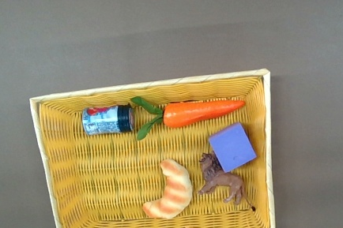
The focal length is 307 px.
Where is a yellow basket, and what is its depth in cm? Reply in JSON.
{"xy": [156, 86], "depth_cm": 48.5}
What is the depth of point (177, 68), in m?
0.543
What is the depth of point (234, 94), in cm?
53.2
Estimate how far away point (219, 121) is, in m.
0.555
